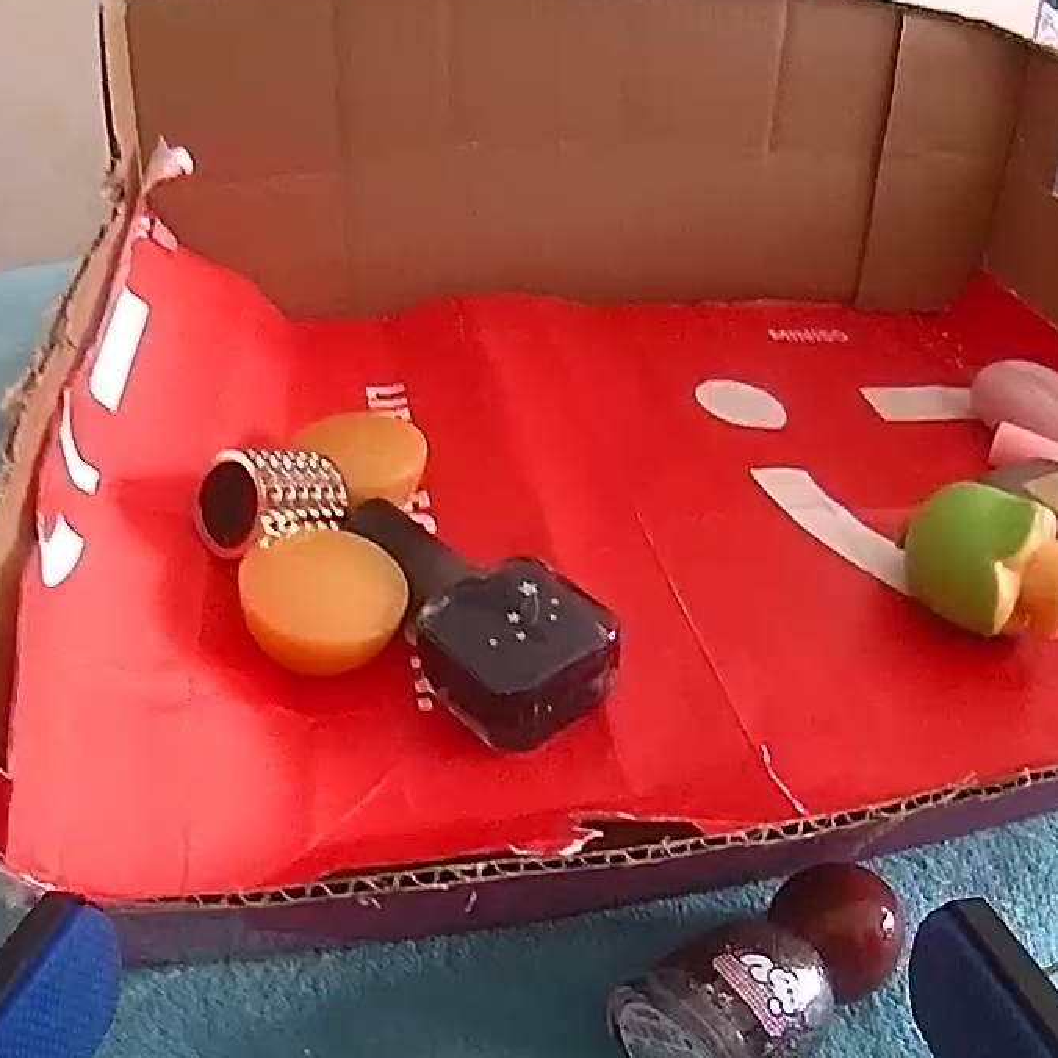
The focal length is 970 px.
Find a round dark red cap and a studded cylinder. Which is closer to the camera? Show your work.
Round dark red cap: pixel (839, 908), depth ≈ 15.5 cm
Studded cylinder: pixel (276, 496), depth ≈ 21.4 cm
Compare the depths: 15.5 < 21.4
Answer: round dark red cap
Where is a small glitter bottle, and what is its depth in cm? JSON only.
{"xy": [717, 1029], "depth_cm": 13.5}
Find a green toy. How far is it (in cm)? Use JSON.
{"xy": [980, 556], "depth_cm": 21.6}
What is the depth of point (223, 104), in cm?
28.1
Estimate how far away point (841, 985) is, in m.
0.151
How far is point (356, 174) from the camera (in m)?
0.310
